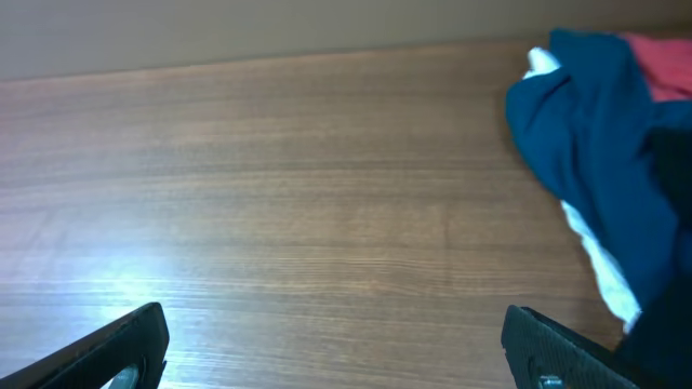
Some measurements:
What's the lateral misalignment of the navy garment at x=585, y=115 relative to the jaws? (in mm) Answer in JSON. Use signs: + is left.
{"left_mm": -249}
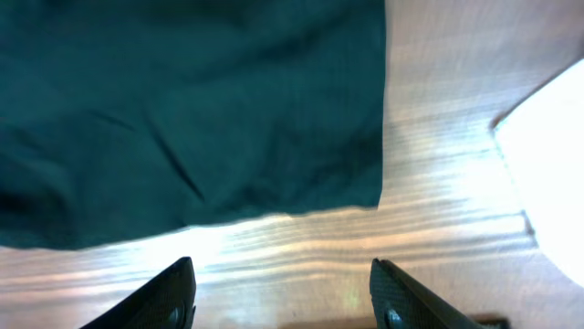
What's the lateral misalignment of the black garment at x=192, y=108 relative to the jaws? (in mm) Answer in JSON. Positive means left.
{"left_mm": 78}
